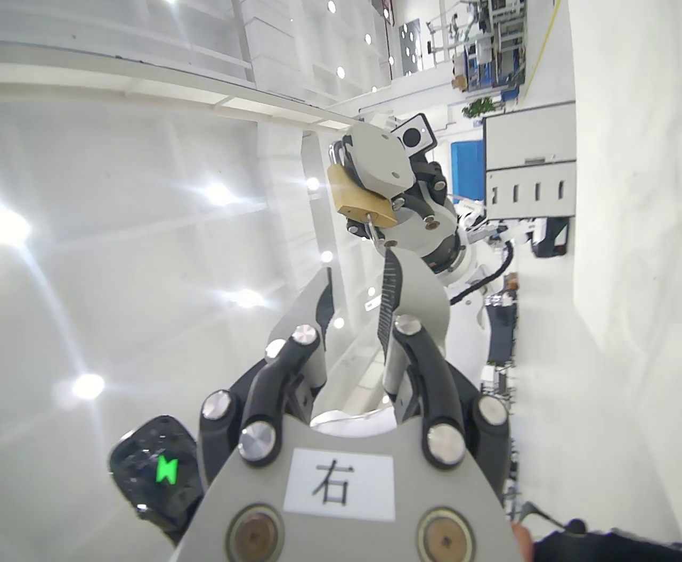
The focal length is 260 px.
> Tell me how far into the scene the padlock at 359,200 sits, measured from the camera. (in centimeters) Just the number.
14.8
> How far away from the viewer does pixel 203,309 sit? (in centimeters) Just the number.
346.1
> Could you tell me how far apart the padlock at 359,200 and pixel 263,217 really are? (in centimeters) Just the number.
421.1
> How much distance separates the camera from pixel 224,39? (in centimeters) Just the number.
356.1
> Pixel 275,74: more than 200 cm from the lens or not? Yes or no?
Yes.
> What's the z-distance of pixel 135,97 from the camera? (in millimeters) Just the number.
2713
